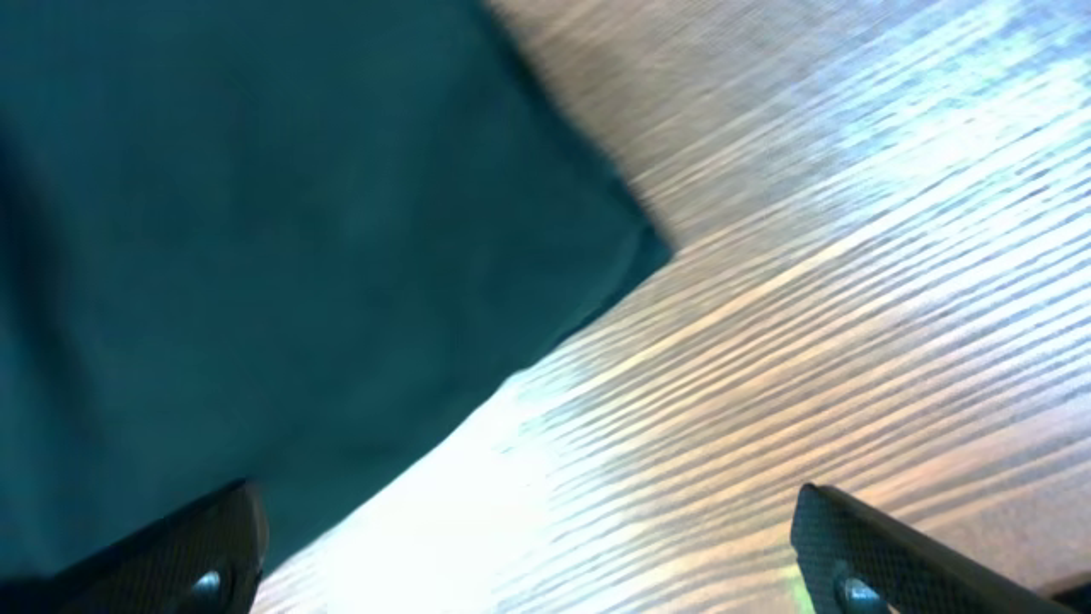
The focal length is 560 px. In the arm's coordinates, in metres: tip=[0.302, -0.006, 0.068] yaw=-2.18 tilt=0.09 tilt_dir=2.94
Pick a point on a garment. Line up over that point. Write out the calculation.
Garment: pixel (319, 220)
Going straight down, the gripper lands at: (532, 304)
Offset right in the picture ≈ -0.057 m
Offset up in the picture ≈ 0.024 m
Picture right, in the arm's axes = (cos(yaw), sin(yaw)) = (cos(-2.18), sin(-2.18)) = (-0.572, -0.820)
Picture up, in the arm's axes = (-sin(yaw), cos(yaw)) = (0.820, -0.572)
Move = offset right × picture right + offset up × picture up = -0.057 × (-0.572, -0.820) + 0.024 × (0.820, -0.572) = (0.052, 0.033) m
Goal = tip + move = (0.302, -0.006) + (0.052, 0.033) = (0.354, 0.027) m
Length of the move = √(0.052² + 0.033²) = 0.062 m
Lined up before moving (within 0.02 m)? 0.062 ≥ 0.02, so no
